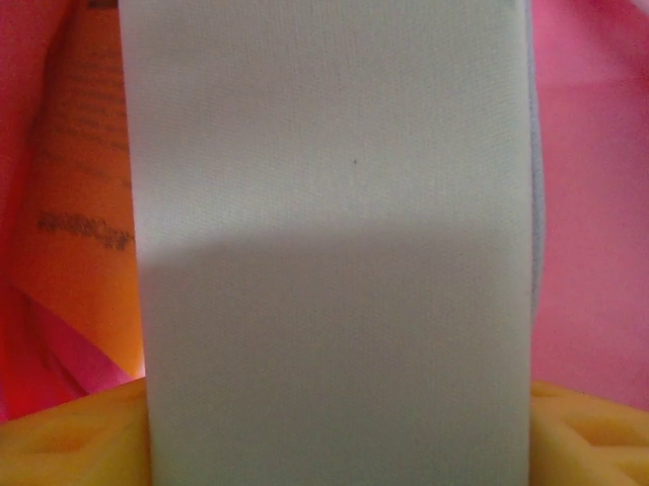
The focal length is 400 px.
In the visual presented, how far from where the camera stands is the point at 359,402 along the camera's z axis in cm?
6.0

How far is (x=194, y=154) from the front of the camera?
0.200ft

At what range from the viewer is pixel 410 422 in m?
0.060

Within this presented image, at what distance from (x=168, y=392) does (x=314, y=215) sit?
3.6cm

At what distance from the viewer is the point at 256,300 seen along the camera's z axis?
0.061 m

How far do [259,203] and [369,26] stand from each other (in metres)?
0.031

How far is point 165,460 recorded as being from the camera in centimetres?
6.5

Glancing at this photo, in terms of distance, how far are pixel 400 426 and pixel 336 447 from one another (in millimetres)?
10

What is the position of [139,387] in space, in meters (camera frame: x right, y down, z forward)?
(-0.038, 0.029, 0.082)

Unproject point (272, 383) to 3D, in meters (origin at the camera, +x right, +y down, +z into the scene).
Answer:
(-0.008, 0.021, 0.061)

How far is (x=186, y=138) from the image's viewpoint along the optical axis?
0.200 feet

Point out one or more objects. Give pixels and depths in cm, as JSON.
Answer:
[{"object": "white slab", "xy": [335, 223], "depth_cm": 6.0}]

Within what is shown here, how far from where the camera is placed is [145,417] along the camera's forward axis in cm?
7.1

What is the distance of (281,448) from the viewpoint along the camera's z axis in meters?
0.062
